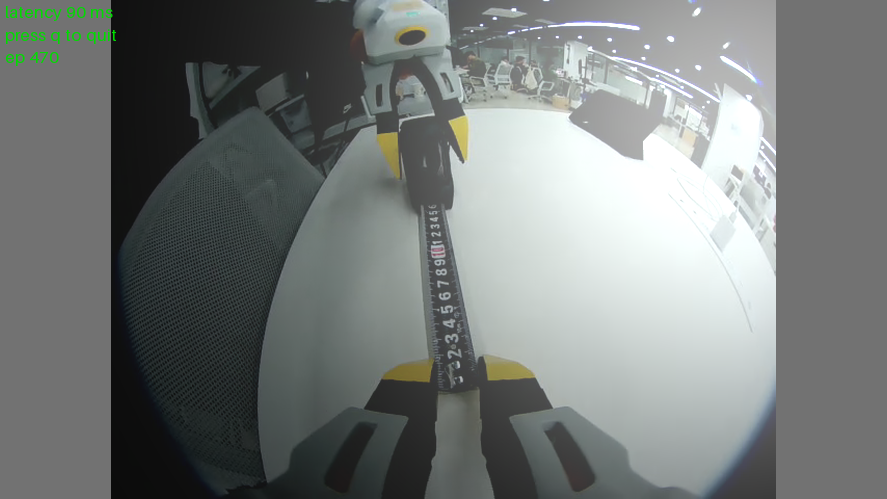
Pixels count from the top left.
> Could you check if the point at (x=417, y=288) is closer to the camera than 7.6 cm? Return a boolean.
False
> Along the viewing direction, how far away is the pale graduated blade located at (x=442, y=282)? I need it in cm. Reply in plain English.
It's about 14.9 cm away.
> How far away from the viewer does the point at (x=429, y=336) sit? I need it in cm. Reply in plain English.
Roughly 13.6 cm.
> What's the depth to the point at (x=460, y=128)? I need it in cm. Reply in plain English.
About 19.1 cm from the camera.
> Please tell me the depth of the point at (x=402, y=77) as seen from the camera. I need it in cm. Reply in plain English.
17.9 cm or so.
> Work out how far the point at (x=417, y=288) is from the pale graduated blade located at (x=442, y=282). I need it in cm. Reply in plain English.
I get 2.4 cm.
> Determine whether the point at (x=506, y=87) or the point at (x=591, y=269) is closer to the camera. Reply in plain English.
The point at (x=591, y=269) is nearer the lens.
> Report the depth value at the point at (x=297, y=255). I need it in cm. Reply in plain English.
It's 19.5 cm away.
